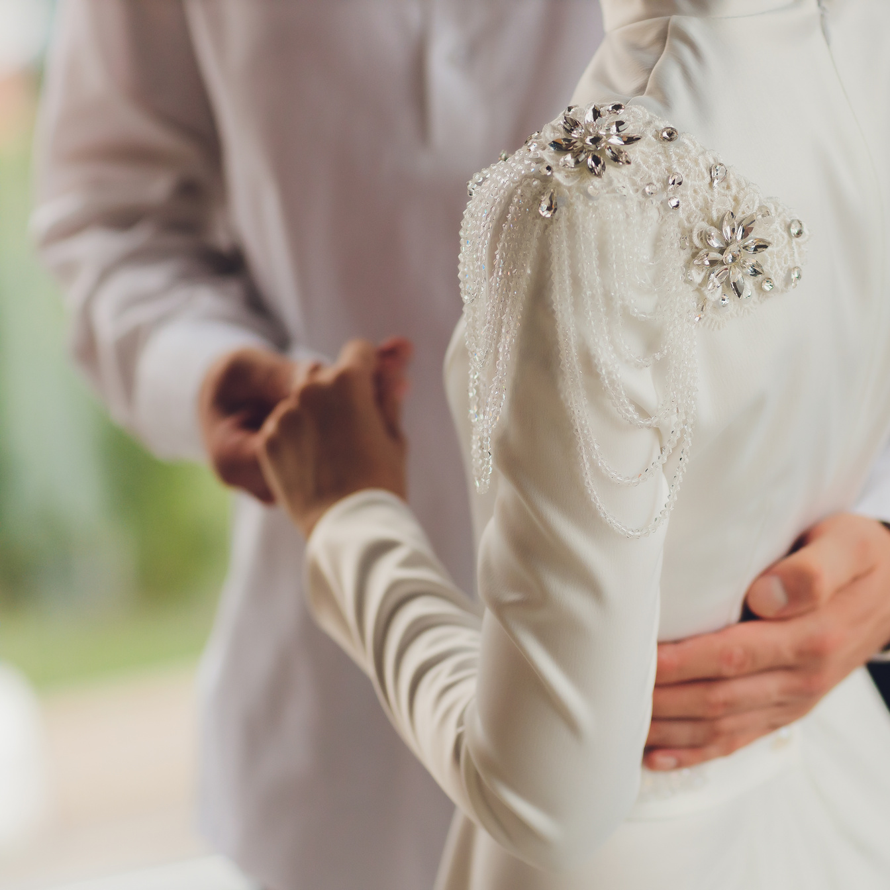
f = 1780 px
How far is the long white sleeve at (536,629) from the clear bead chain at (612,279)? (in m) My estimate is 0.153 m.
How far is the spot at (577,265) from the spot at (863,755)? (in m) My estimate is 0.394 m.
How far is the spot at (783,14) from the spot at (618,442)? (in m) My estimate is 0.212 m.
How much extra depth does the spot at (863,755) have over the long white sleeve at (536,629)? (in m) Around 0.236 m, I think.
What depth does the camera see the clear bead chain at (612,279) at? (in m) About 0.738 m from the camera.
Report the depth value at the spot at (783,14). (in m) I'd say 0.798 m.
